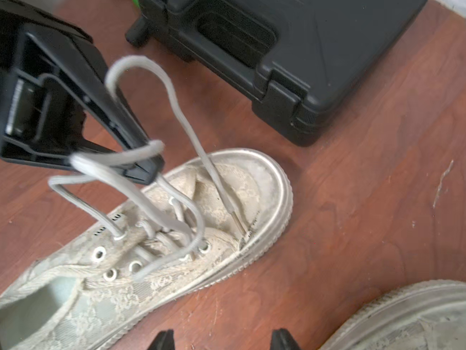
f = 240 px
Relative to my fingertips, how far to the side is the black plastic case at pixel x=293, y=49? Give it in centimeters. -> Right: 5.4 centimeters
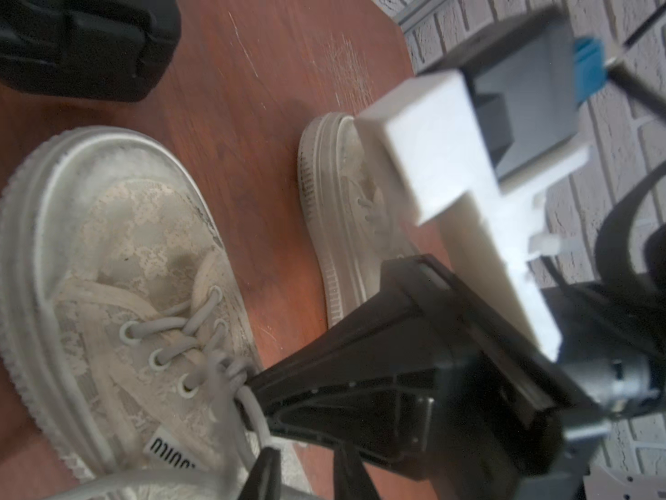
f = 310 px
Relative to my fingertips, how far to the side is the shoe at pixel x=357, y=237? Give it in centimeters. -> Right: 4.1 centimeters
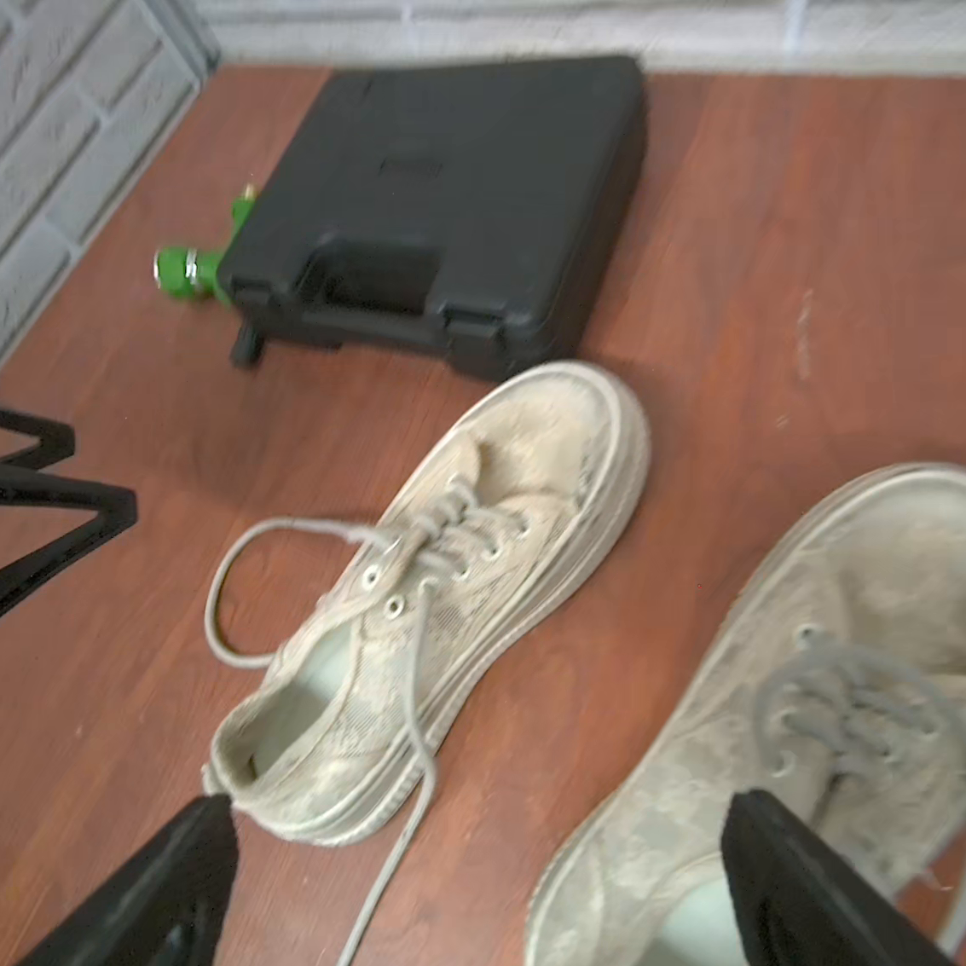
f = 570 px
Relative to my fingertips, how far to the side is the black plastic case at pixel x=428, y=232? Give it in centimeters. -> Left: 3.3 centimeters
